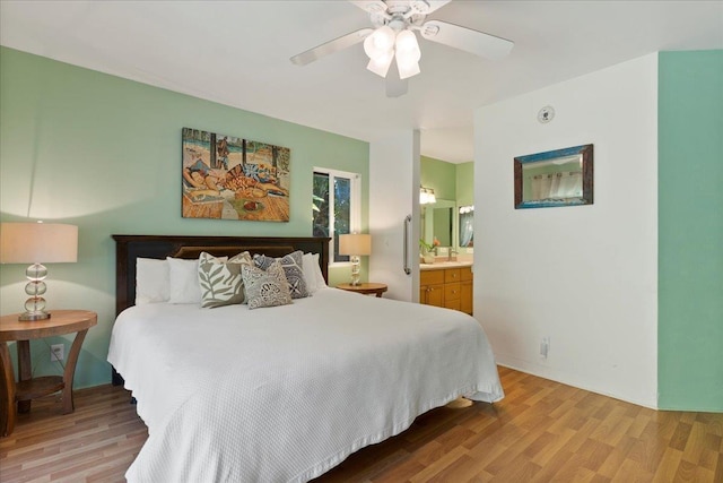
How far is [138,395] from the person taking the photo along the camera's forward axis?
1.76 m

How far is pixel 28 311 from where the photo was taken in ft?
7.59

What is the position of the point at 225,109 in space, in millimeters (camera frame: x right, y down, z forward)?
(-1316, -1278, 3430)

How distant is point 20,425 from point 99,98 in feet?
7.63

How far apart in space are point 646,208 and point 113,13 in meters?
3.67

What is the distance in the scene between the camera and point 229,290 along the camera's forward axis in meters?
2.65

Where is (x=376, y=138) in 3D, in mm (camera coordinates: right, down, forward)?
(198, -1334, 4602)

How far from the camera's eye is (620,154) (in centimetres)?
263

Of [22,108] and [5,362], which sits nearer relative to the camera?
[5,362]

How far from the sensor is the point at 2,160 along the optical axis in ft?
7.95

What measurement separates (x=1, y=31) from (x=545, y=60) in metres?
3.64

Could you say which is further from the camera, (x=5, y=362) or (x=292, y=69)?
(x=292, y=69)

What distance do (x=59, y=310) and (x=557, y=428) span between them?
3.50 meters

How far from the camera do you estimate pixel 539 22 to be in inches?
83.1

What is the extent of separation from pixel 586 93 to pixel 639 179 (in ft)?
2.62

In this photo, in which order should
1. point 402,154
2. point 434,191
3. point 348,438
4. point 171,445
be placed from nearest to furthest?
point 171,445, point 348,438, point 402,154, point 434,191

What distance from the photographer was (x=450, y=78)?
113 inches

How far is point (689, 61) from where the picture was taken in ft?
7.99

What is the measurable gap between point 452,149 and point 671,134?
290 centimetres

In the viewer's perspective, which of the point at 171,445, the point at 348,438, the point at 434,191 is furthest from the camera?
the point at 434,191

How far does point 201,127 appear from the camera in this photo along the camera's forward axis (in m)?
3.28

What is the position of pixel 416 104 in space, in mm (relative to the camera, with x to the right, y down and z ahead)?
(527, -1315, 3412)
